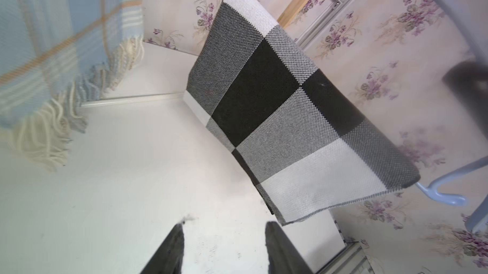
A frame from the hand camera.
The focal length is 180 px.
Q1. how much further does the gripper need to advance to be level with the checked scarf at pixel <279, 103>
Roughly is fine. Tell me briefly.
A1. Estimated 16 centimeters.

Q2. How big is the sideways gap from the hand to the checked scarf at pixel <279, 103>, and which way? Roughly is fine. Tell me briefly.
A2. Roughly 7 centimeters right.

